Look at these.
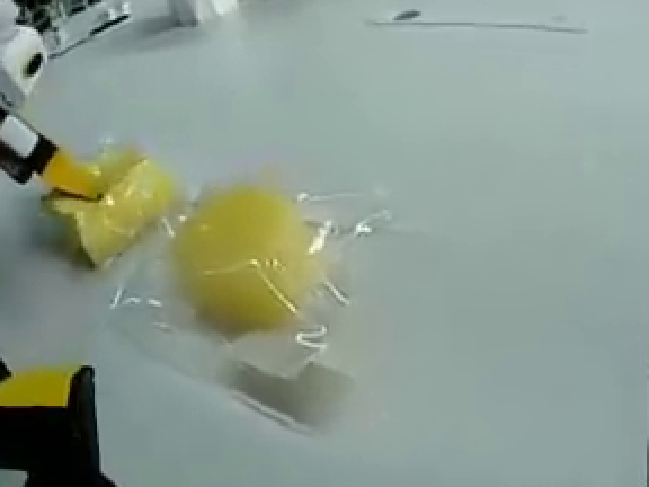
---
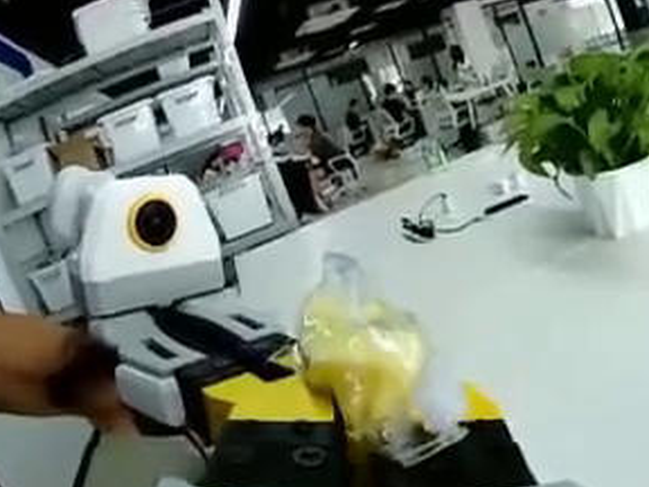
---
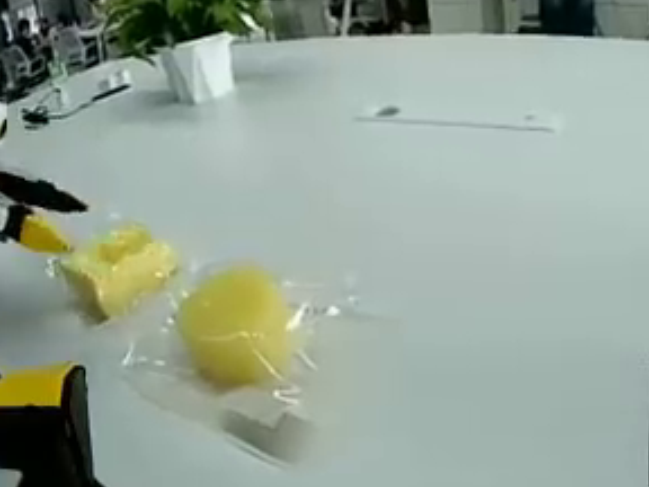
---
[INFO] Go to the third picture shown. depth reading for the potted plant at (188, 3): 31 inches
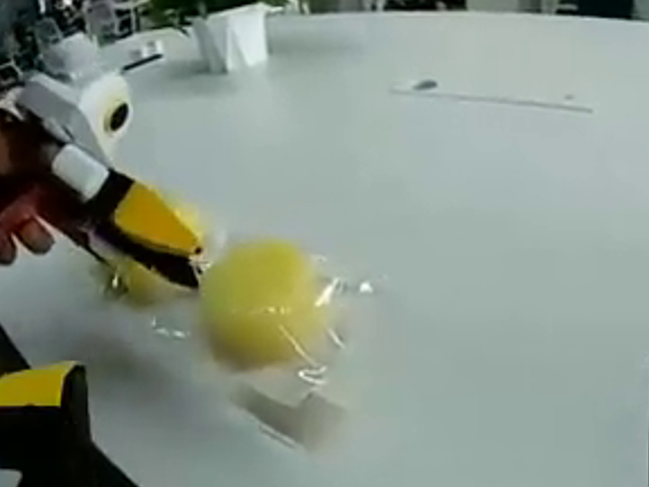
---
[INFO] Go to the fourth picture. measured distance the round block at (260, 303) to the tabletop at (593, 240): 10 inches
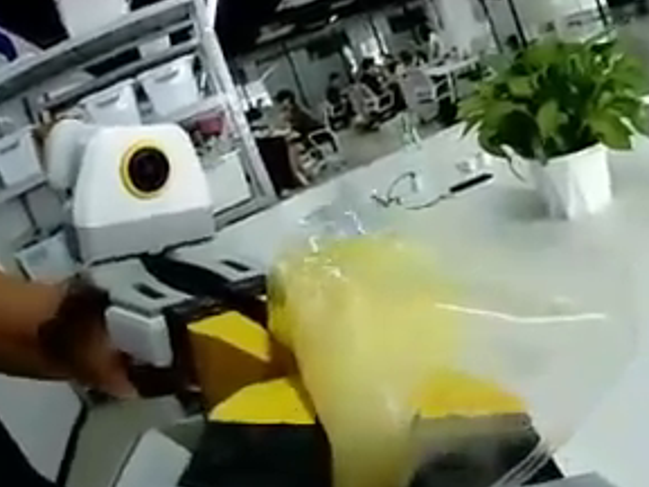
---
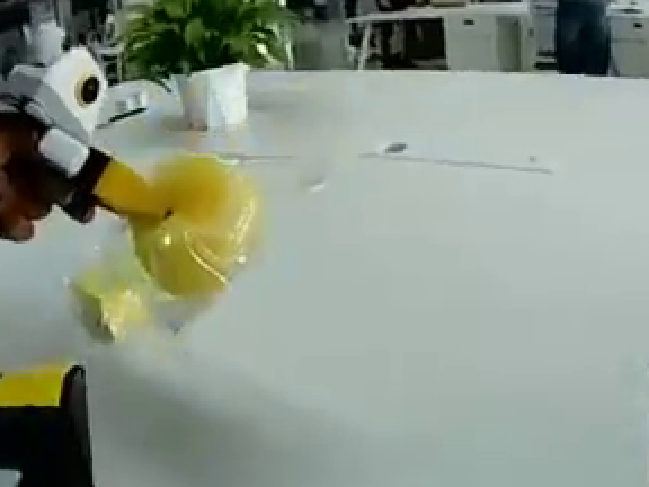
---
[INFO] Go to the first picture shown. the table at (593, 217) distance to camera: 10 inches
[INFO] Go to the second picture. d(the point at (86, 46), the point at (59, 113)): 55 inches
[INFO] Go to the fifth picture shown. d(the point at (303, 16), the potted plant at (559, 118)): 204 inches
